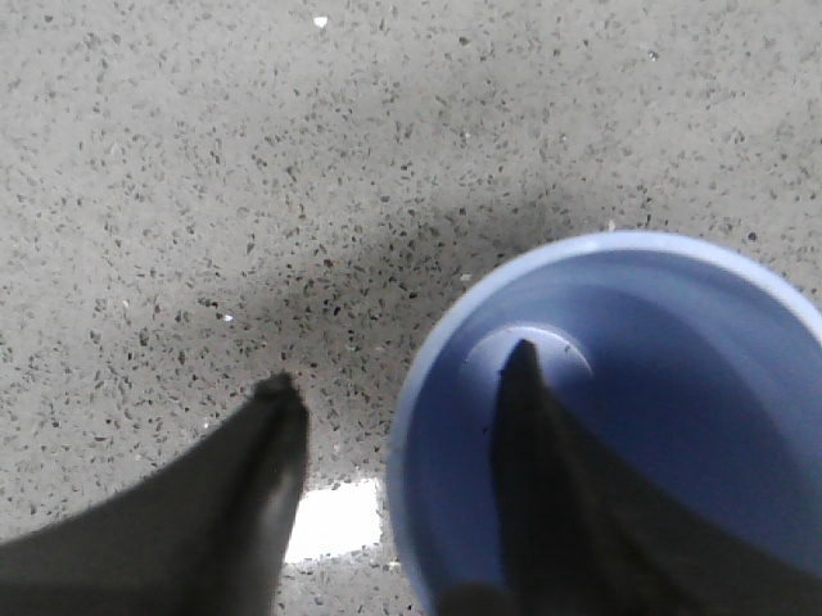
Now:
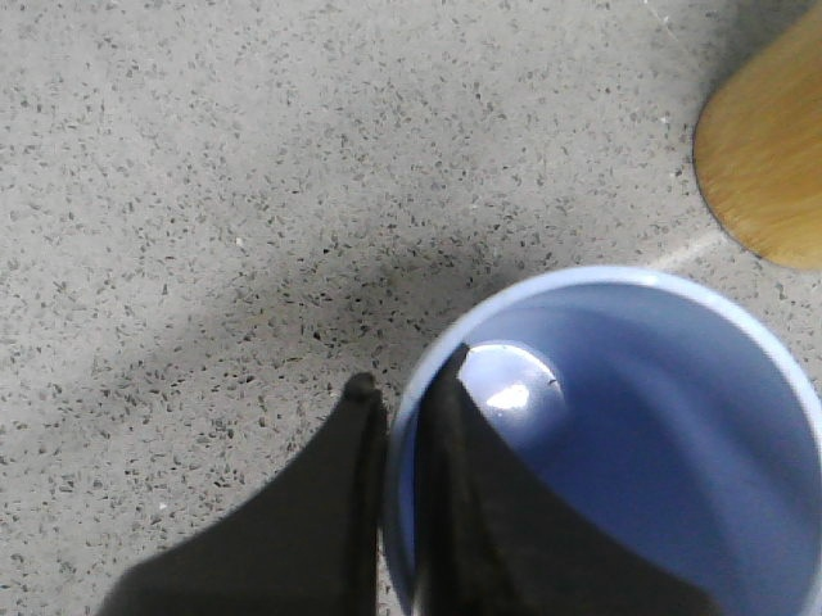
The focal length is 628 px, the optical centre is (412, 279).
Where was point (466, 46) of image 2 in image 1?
out of view
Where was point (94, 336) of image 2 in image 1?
[787, 102]
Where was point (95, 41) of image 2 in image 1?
out of view
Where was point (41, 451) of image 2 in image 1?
[712, 188]
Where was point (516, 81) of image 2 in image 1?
out of view
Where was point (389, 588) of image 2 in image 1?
out of view
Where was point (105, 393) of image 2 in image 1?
[785, 158]
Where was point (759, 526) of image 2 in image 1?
out of view
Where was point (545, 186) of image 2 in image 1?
out of view
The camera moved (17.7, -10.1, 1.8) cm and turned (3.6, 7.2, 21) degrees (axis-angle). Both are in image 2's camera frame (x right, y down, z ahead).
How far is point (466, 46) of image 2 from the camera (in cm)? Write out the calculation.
In image 1: out of view, so can't triangulate
Depth ~ 23.7 cm
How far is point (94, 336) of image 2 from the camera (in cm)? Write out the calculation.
In image 1: (787, 102)
Lens distortion: small
With the camera's turn undone = (787, 102) rotated by (-3.6, -7.2, -21) degrees = (610, 53)
Parallax in x = 610 - 94 = 516 px
Pixels from centre = 610 - 412 = 198 px
Depth = (focal length * move right - pixels from centre * move ahead) / parallax = (628 * 17.7 - 198 * 1.8) / 516 = (11115.6 - 356.4) / 516 = 10759.2 / 516 = 20.9 cm
